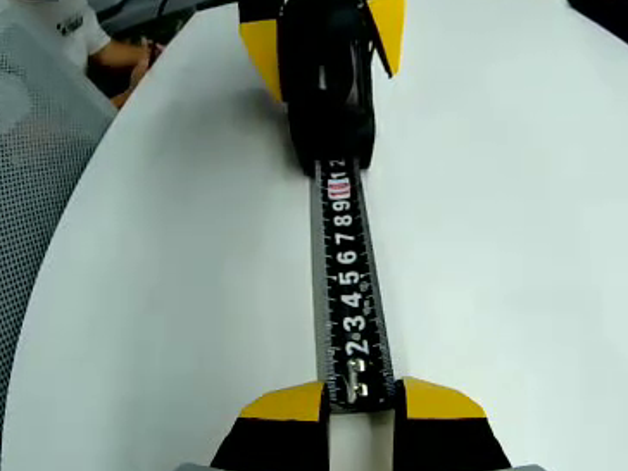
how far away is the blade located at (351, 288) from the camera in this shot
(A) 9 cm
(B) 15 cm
B

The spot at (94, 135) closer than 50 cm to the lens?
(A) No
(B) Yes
B

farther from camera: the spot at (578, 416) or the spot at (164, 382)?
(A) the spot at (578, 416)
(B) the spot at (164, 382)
B

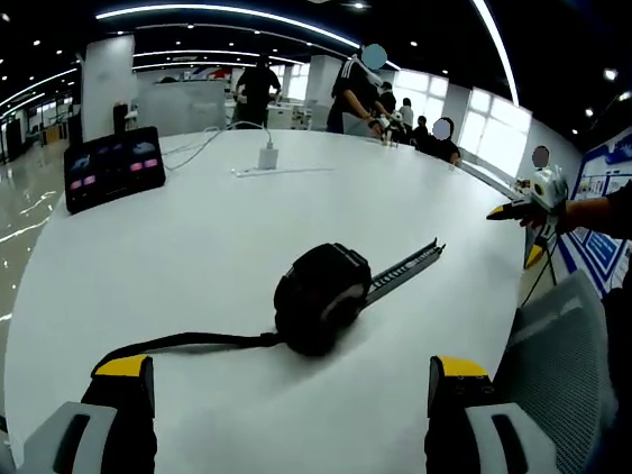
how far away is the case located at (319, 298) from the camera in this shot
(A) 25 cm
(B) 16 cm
B

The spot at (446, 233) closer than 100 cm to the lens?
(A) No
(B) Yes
B

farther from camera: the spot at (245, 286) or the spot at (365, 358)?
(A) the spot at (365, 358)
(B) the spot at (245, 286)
B

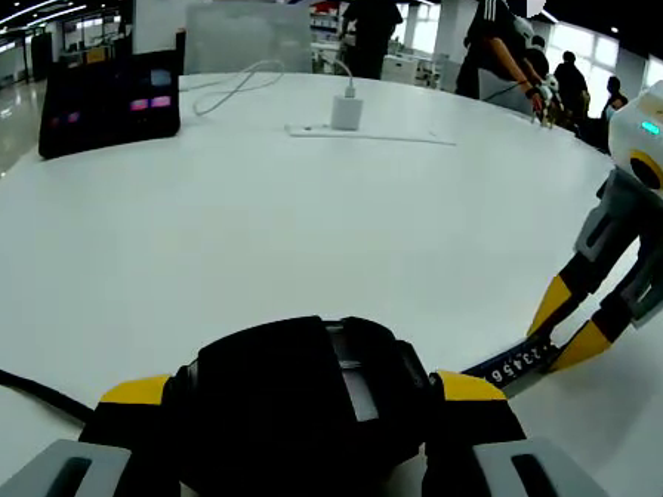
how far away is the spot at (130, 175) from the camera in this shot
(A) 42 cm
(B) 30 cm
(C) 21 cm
B

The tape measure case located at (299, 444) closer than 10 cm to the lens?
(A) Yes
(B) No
A

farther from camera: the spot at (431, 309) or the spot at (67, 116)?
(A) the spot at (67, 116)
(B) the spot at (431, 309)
A

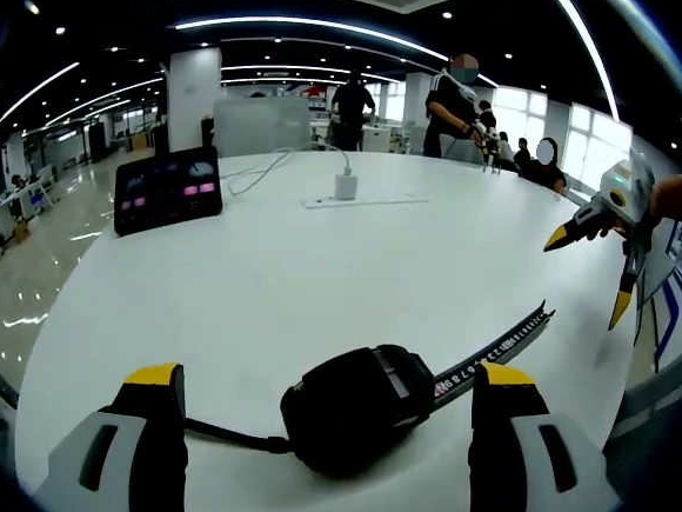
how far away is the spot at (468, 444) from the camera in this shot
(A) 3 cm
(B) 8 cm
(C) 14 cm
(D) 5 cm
C

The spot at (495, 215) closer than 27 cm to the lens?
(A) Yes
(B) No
B

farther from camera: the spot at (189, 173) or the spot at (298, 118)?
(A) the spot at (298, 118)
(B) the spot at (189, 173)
A

